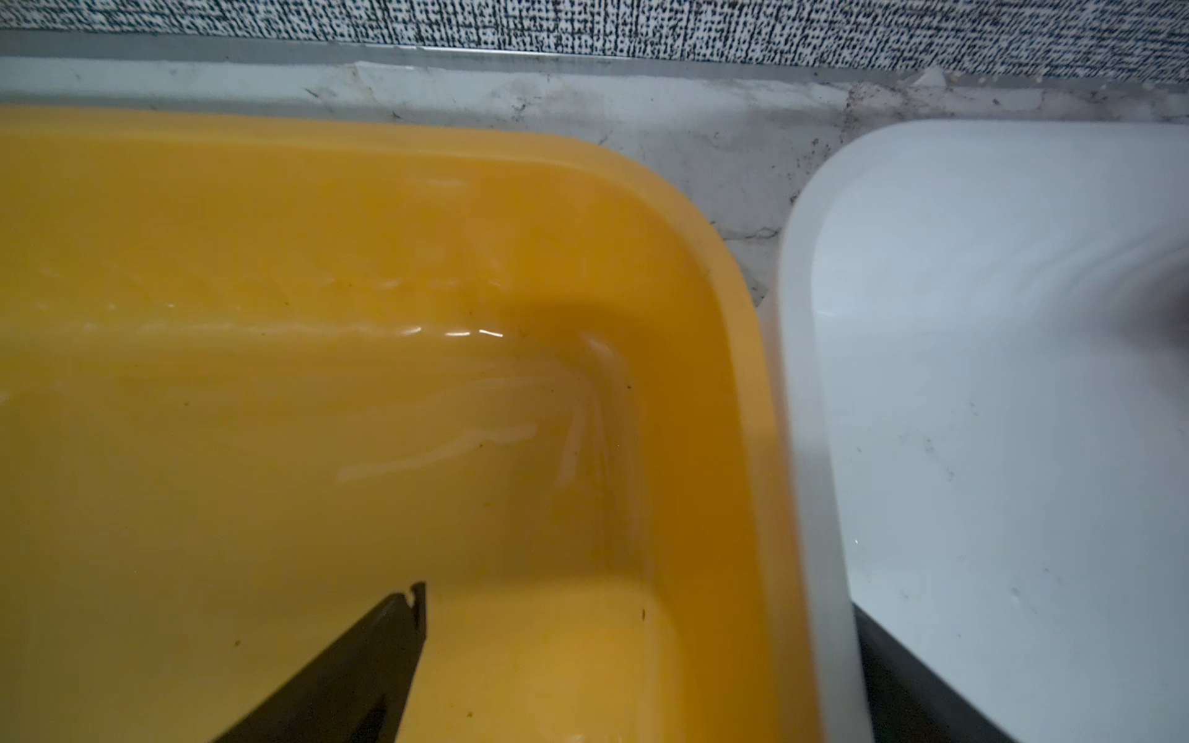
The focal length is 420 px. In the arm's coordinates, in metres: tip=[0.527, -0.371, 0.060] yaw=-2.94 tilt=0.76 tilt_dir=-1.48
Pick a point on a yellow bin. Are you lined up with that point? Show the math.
Yellow bin: pixel (373, 357)
Going straight down, the gripper lands at: (594, 580)
Error right in the image ≈ -0.079 m
Error up in the image ≈ 0.069 m
Image right, in the arm's axes = (cos(yaw), sin(yaw)) = (cos(-2.94), sin(-2.94)) = (-0.980, -0.200)
Image up, in the arm's axes = (-sin(yaw), cos(yaw)) = (0.200, -0.980)
Move = error right · image right + error up · image up = -0.079 · (-0.980, -0.200) + 0.069 · (0.200, -0.980) = (0.091, -0.052) m
New position = tip + move = (0.527, -0.371) + (0.091, -0.052) = (0.618, -0.423) m
Length of the move = √(0.091² + (-0.052)²) = 0.105 m
Lined up (within 0.02 m)? 0.105 ≥ 0.02, so no
